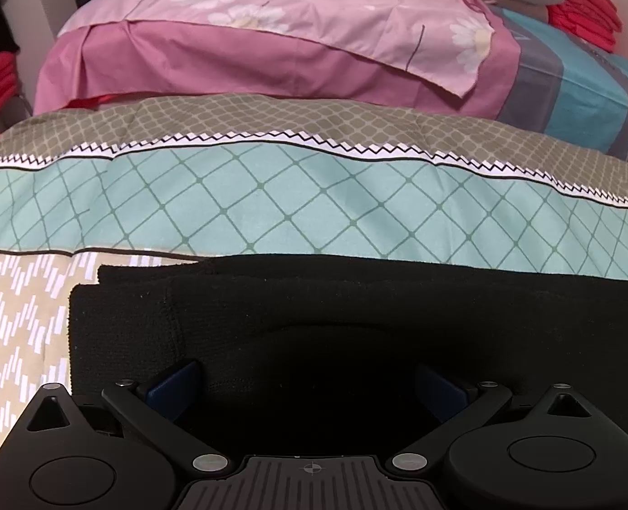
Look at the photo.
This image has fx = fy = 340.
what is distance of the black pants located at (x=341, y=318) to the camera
around 138 millimetres
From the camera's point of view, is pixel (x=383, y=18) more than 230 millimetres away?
yes
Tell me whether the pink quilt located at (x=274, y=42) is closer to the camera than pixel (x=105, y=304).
no
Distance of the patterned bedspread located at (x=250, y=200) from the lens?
around 184 millimetres
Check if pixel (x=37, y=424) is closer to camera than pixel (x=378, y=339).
yes
